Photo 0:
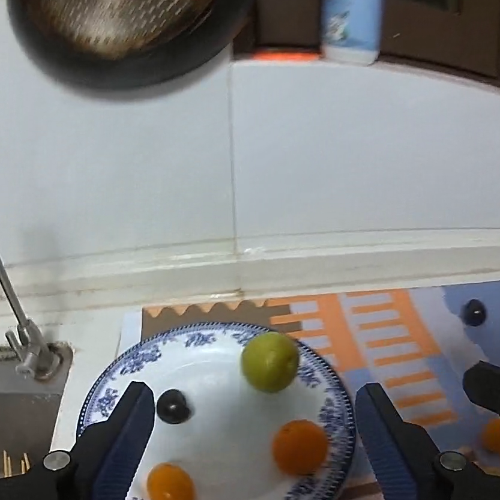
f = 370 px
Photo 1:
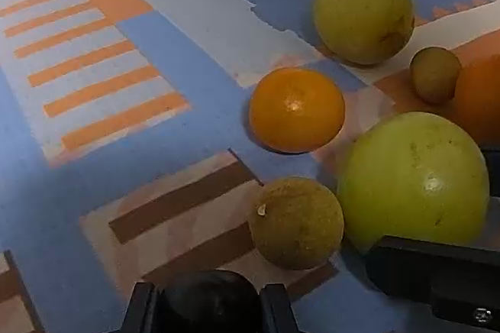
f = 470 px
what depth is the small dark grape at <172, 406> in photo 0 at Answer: 27.1 cm.
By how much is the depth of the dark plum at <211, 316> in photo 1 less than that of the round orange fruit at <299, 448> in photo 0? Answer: 12.3 cm.
